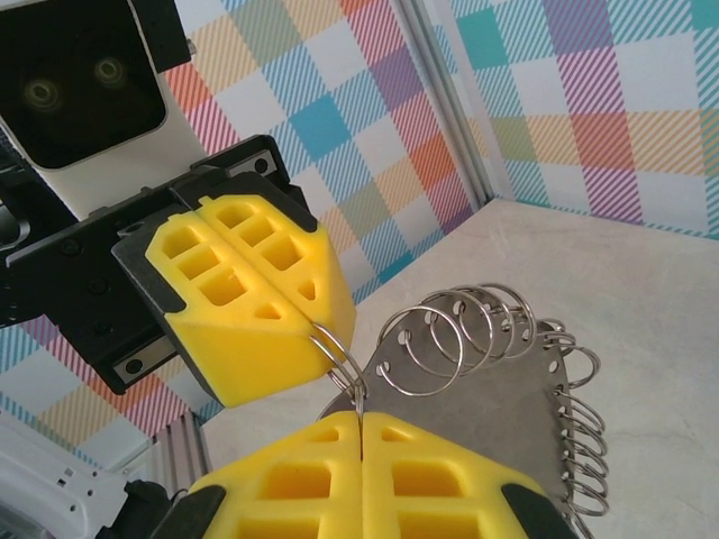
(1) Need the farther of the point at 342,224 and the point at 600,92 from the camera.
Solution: The point at 342,224
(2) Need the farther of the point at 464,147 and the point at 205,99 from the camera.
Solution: The point at 464,147
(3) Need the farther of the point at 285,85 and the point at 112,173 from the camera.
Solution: The point at 285,85
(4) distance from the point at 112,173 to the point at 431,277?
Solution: 677 millimetres
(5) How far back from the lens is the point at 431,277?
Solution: 780 millimetres
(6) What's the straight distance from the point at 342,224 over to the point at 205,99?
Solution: 316 millimetres
